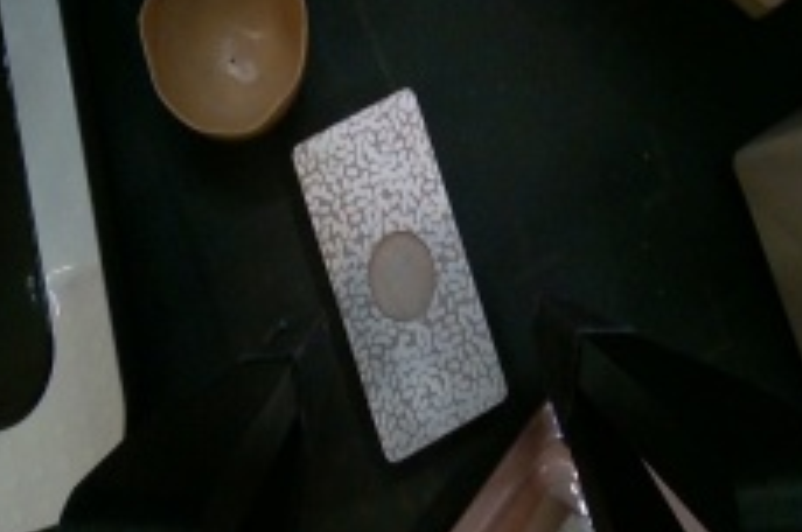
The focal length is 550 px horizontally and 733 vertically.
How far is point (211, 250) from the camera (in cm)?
16.5
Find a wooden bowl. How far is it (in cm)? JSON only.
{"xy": [225, 15], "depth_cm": 15.7}
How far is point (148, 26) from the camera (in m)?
0.141
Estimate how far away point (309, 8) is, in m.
0.170
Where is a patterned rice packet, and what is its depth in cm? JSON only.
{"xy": [401, 278], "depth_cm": 14.7}
